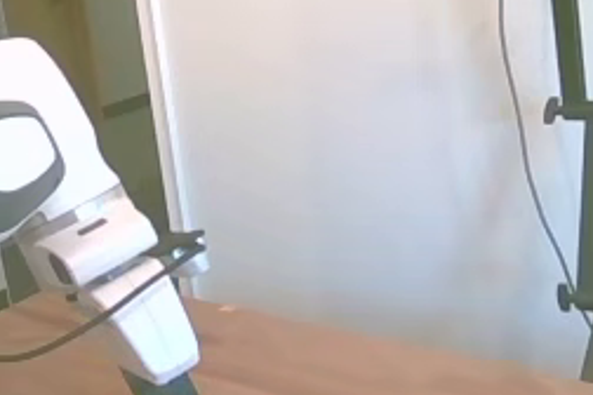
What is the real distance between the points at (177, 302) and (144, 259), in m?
0.036
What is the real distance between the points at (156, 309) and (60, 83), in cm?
18.0
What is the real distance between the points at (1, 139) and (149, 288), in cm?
13.4
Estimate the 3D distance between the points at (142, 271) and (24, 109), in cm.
13.2
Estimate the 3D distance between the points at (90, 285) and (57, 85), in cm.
14.8
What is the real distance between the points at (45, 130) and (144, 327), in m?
0.146
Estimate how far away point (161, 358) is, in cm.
59.4
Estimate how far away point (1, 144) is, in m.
0.579
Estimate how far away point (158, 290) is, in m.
0.602
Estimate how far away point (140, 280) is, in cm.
60.2
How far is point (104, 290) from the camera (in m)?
0.598
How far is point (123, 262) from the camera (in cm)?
60.6
